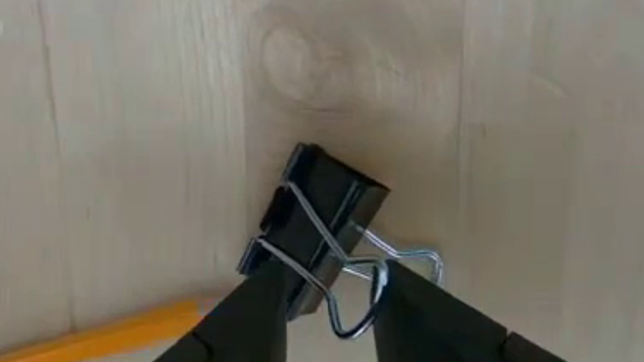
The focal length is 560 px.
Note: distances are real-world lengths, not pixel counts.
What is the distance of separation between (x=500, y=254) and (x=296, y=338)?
5.0 cm

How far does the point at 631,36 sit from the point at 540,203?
0.036m

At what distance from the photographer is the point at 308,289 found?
0.122 m

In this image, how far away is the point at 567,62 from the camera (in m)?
0.115

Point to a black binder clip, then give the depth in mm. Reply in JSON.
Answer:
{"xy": [315, 227], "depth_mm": 119}

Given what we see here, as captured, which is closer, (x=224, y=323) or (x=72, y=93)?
(x=224, y=323)

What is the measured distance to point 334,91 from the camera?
12.0 centimetres

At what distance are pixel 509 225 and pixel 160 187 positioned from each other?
7.8 cm

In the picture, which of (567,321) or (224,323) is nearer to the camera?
(224,323)

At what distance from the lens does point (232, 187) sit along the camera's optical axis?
0.126m

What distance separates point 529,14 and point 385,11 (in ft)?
0.091

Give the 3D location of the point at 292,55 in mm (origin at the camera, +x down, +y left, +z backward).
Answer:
(-27, 7, -120)

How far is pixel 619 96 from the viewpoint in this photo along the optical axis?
11.4cm

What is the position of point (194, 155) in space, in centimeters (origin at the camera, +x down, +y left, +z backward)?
(-0.6, 2.9, -12.6)

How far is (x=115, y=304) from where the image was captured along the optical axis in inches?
5.31

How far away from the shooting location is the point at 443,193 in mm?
121

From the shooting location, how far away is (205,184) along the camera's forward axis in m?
0.127
